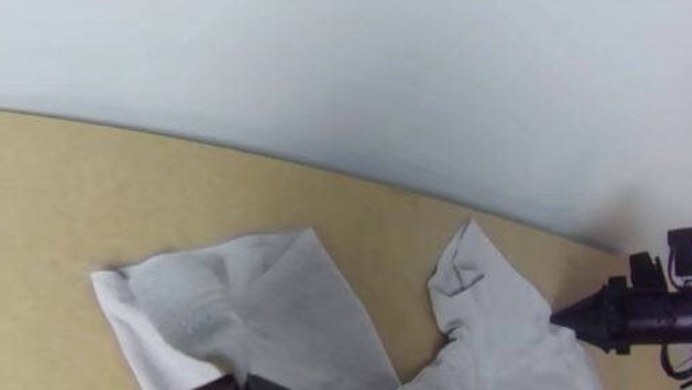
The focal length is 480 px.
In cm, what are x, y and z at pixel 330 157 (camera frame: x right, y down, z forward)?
(-1.5, -3.9, 50.5)

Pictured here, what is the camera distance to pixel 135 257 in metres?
0.329

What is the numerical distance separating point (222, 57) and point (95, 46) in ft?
0.346

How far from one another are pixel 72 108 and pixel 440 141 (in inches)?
14.66

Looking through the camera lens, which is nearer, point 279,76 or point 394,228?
point 279,76

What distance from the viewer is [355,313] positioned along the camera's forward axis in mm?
397

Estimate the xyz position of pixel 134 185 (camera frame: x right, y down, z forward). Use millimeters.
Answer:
(-173, -11, 366)

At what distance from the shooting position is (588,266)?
0.662m

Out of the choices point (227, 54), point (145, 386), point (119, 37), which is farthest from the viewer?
point (227, 54)

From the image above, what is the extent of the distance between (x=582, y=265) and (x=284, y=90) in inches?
20.22

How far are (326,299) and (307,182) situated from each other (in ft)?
0.406

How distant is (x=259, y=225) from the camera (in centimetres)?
40.4

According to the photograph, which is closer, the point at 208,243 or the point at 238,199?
the point at 208,243

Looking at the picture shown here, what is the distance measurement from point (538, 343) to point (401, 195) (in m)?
0.232

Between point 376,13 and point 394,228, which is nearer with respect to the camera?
point 376,13

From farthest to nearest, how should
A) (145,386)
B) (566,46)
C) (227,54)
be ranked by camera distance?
(566,46) → (227,54) → (145,386)

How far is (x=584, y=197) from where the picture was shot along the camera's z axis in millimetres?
645

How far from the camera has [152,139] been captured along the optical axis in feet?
1.318

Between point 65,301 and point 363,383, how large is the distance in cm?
23.7

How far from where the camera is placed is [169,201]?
14.72 inches

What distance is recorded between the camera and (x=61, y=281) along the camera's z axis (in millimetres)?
287

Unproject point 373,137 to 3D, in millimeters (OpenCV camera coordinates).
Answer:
(29, -60, 490)

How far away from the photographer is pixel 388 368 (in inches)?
14.93
